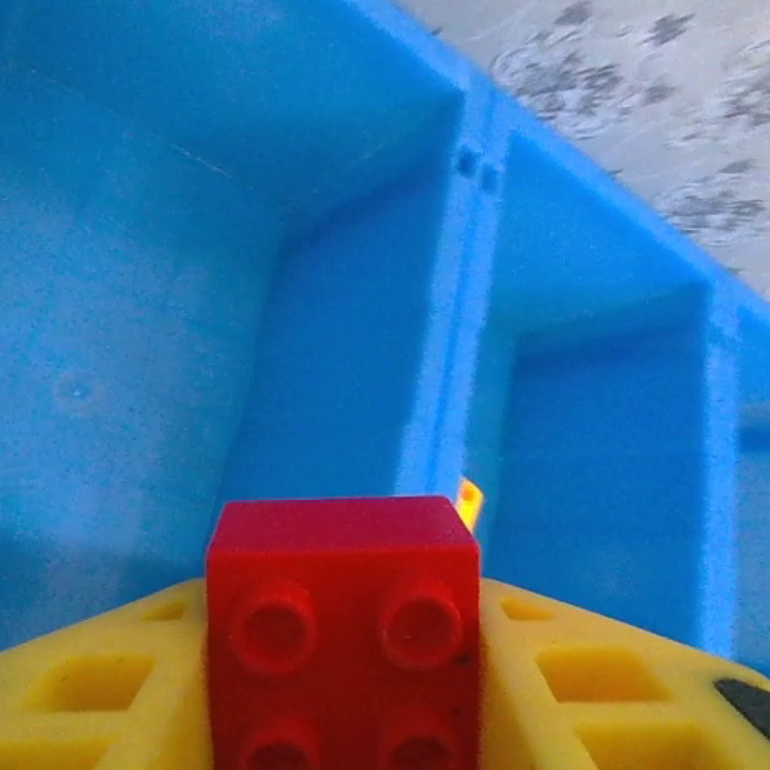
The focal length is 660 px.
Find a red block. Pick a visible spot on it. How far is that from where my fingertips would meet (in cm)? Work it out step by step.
Where the fingertips would meet: pixel (340, 617), depth ≈ 9.3 cm
Red block: pixel (344, 602), depth ≈ 7.3 cm
Forward = object depth - fingertip depth = 7.3 - 9.3 = -2.0 cm
Right of the fingertips ≈ 0.0 cm
Down from the fingertips ≈ -0.9 cm
Straight-line distance = √(forward² + right² + down²) = √((-2.0)² + 0.0² + (-0.9)²) = 2.2 cm
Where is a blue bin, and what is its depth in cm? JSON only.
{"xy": [159, 245], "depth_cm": 26.1}
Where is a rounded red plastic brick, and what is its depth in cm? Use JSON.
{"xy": [274, 627], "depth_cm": 7.2}
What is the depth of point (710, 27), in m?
0.228
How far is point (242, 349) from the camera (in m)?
0.275
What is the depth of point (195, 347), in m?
0.264
